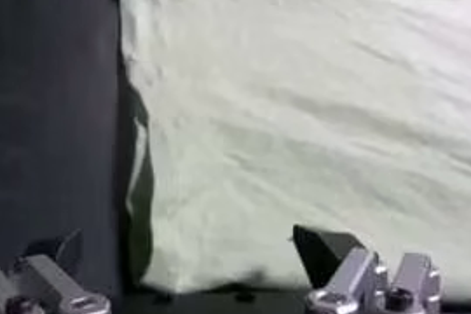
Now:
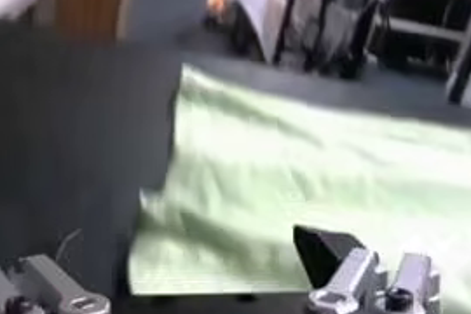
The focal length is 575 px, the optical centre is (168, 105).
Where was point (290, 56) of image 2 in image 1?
out of view
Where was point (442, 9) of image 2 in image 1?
out of view
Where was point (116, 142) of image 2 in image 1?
out of view
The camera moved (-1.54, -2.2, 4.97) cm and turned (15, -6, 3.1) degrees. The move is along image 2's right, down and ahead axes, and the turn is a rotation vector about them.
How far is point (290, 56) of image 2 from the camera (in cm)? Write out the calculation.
Match in image 1: out of view, so can't triangulate
Depth by eye ≈ 348.2 cm
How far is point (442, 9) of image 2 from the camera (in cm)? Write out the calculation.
Match in image 1: out of view, so can't triangulate
Depth by eye ≈ 380.9 cm
